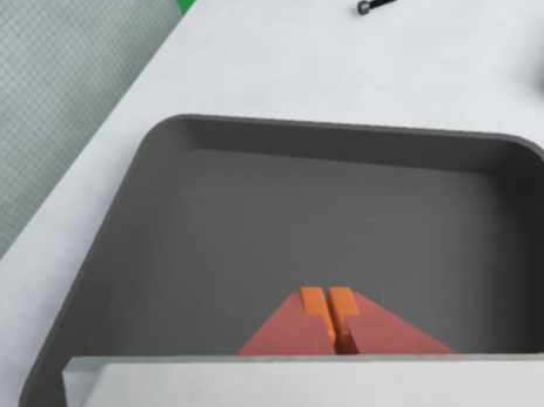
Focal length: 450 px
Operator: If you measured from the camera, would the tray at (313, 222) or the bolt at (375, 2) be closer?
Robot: the tray
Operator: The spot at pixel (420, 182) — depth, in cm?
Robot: 29.6 cm
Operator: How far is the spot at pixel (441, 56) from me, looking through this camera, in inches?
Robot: 13.8 in
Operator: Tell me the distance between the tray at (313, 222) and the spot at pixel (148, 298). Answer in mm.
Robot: 118 mm
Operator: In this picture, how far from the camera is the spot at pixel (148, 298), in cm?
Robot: 29.3 cm
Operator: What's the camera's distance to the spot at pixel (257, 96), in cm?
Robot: 36.9 cm
